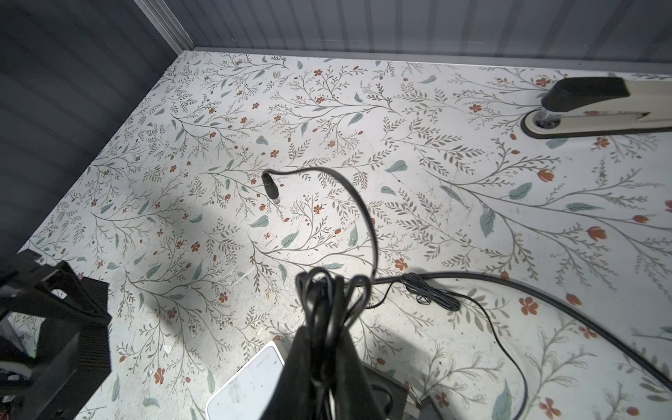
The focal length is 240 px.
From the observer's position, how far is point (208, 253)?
38.3cm

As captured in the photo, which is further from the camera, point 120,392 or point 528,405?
point 120,392

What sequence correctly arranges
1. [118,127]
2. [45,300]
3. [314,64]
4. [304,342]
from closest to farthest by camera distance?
1. [304,342]
2. [45,300]
3. [314,64]
4. [118,127]

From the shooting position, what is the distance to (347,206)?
346 mm

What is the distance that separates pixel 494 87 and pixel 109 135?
0.89 meters

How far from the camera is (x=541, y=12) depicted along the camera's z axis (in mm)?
332

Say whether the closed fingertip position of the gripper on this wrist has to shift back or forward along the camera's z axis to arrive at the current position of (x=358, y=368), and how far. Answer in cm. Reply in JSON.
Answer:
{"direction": "back", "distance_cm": 2.4}

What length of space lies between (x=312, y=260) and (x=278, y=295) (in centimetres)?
6.3

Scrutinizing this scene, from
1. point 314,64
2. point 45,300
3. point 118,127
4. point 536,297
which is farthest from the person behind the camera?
point 118,127

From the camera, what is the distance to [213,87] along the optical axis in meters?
0.58

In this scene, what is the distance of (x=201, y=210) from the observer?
425 millimetres

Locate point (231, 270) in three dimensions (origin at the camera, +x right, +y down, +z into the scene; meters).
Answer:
(-0.140, 0.093, 0.358)

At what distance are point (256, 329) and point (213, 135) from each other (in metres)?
0.38

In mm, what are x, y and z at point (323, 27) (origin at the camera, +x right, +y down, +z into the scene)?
(0, -350, 499)

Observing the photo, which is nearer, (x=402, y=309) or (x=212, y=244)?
(x=402, y=309)

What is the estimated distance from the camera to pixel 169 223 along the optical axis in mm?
435

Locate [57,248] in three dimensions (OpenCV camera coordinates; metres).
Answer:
(-0.561, 0.088, 0.497)

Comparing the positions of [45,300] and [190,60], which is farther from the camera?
[190,60]

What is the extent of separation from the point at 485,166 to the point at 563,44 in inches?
8.95

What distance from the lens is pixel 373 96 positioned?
0.42 m

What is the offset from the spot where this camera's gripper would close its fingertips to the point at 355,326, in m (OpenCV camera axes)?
(0.038, 0.085, 0.185)

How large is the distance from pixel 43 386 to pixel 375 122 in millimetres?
474

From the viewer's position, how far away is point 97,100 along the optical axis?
606 mm

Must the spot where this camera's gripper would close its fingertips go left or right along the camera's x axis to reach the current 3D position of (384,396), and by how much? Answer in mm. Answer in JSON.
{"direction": "right", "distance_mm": 54}

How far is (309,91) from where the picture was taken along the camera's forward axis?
1.550 ft

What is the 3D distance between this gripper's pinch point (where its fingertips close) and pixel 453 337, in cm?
22.2

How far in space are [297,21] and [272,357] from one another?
0.59 m
